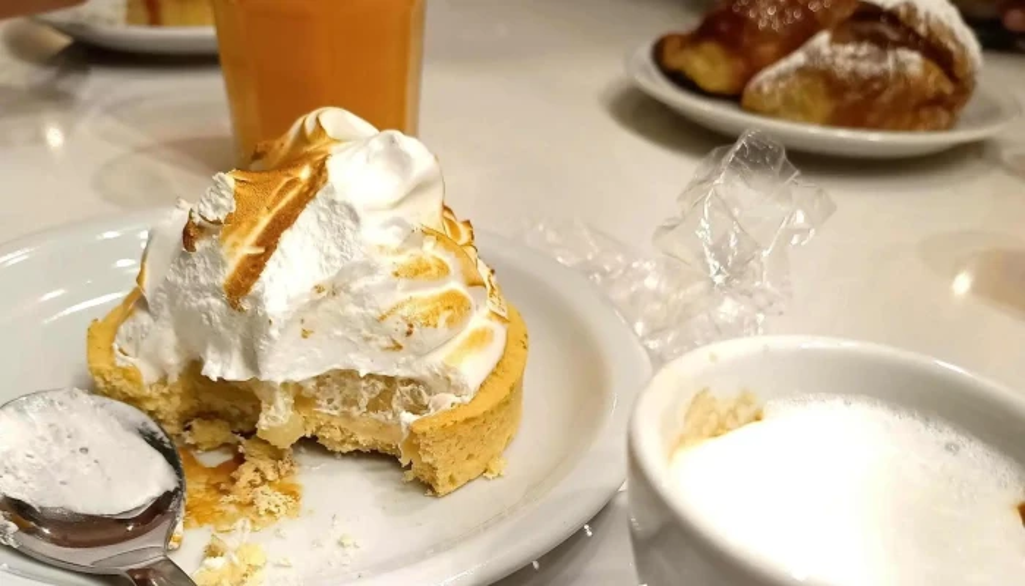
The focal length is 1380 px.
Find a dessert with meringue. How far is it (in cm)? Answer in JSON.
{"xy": [325, 311], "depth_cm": 32.5}
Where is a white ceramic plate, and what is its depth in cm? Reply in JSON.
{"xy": [826, 138], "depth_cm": 48.3}
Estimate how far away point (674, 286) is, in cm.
40.4
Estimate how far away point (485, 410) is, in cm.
32.6
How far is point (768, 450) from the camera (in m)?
0.257
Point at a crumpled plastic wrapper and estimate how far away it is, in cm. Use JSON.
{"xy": [702, 249], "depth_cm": 40.6}
